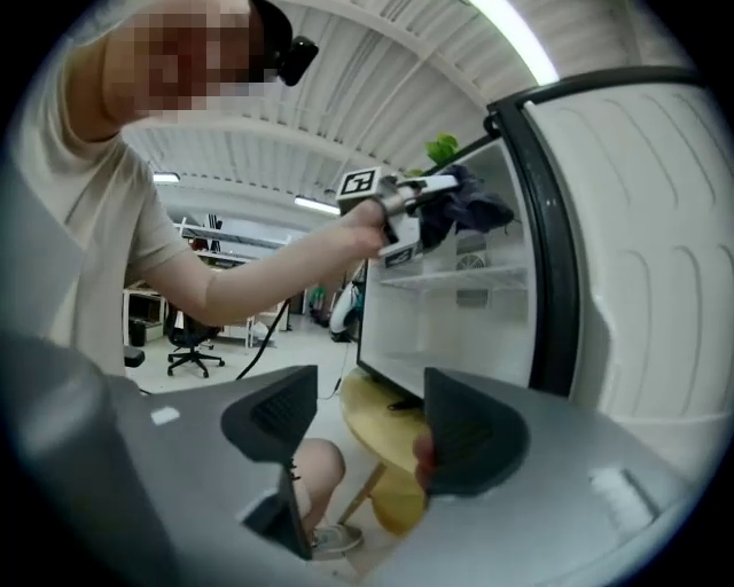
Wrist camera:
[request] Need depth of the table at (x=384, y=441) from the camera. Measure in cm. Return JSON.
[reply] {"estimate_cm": 20.3}
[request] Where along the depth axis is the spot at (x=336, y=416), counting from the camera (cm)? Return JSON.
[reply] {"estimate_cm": 119.4}
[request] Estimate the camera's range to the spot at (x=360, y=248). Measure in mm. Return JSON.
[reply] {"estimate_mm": 232}
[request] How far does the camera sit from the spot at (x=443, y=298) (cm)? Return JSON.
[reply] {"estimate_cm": 48.5}
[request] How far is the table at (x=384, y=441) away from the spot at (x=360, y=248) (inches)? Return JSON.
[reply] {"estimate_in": 11.3}
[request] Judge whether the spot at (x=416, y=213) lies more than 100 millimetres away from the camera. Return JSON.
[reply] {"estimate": true}
